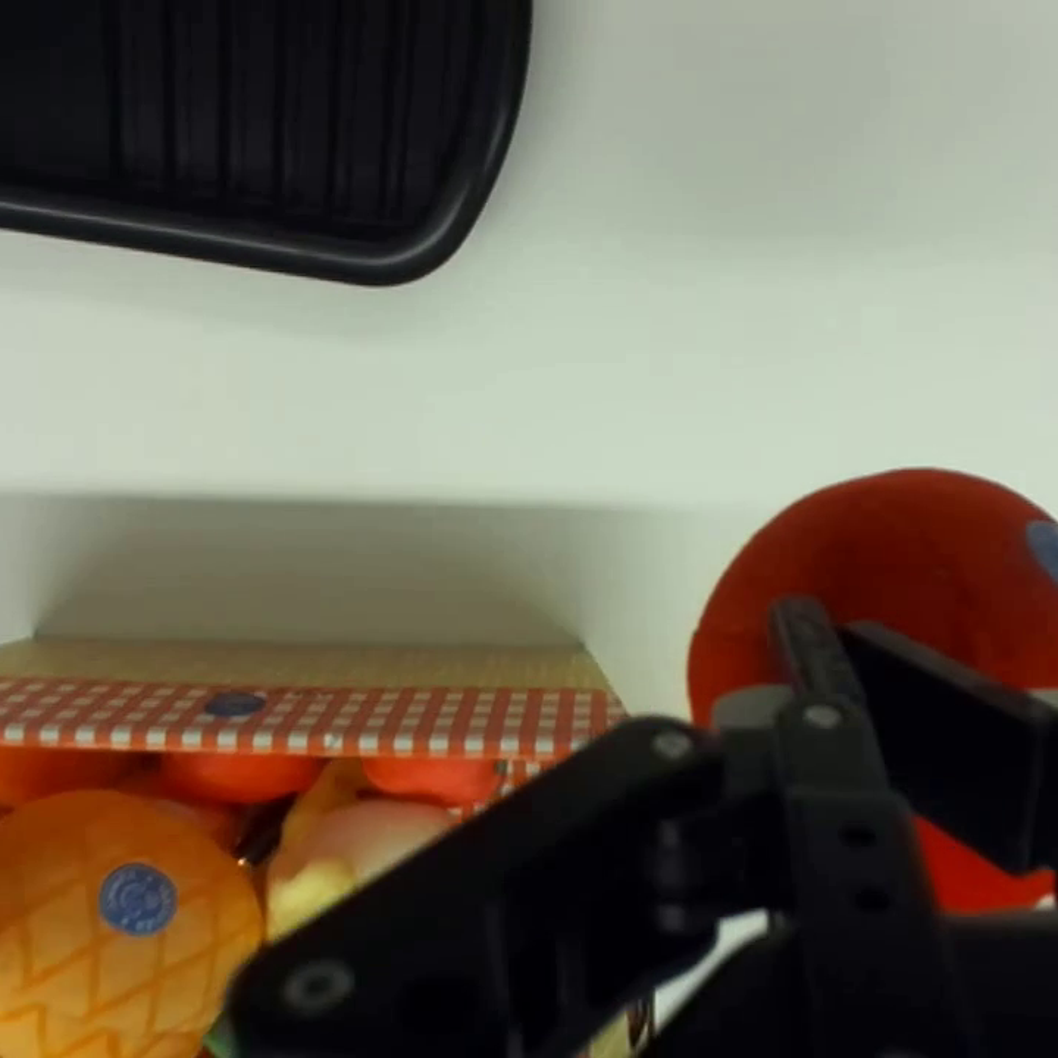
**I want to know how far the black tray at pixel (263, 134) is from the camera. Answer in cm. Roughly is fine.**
35 centimetres.

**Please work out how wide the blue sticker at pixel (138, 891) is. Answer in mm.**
My estimate is 24 millimetres.

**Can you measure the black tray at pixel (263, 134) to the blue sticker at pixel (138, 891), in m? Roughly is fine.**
About 0.24 metres apart.

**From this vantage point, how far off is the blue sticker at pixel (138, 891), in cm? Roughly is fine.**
The blue sticker at pixel (138, 891) sits about 34 centimetres away.

